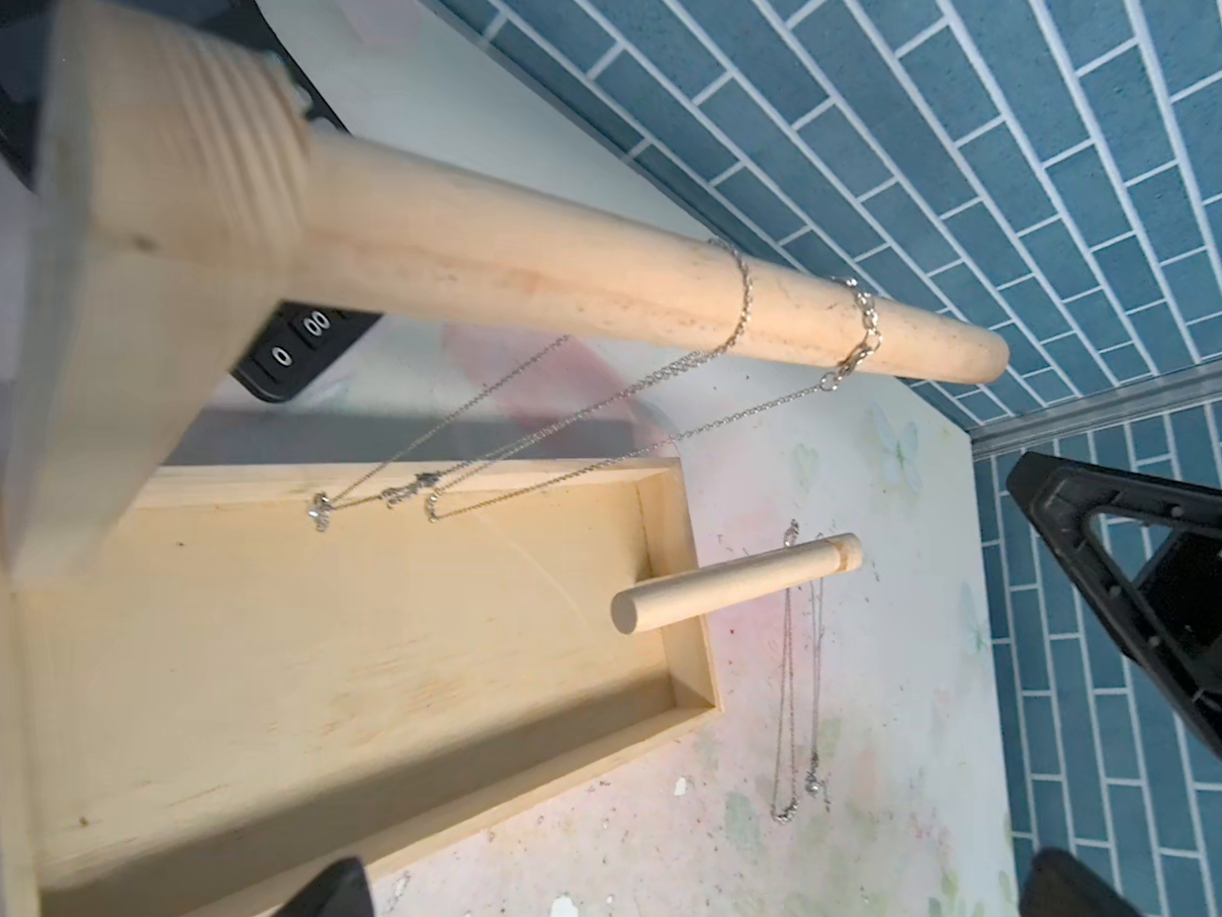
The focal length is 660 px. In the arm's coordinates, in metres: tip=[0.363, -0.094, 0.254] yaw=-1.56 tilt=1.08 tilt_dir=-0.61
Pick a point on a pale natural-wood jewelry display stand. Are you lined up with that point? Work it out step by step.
Pale natural-wood jewelry display stand: pixel (268, 699)
Spot straight below the gripper: (229, 782)
Gap right in the image ≈ 0.007 m
Gap up in the image ≈ 0.028 m
Image right, in the arm's axes = (cos(yaw), sin(yaw)) = (cos(-1.56), sin(-1.56)) = (0.011, -1.000)
Image up, in the arm's axes = (-sin(yaw), cos(yaw)) = (1.000, 0.011)
Move = gap right × image right + gap up × image up = 0.007 × (0.011, -1.000) + 0.028 × (1.000, 0.011) = (0.028, -0.007) m
Target = tip + move = (0.363, -0.094) + (0.028, -0.007) = (0.391, -0.101) m
Distance to move = √(0.028² + (-0.007)²) = 0.029 m
Lined up (within 0.02 m)? 0.029 ≥ 0.02, so no
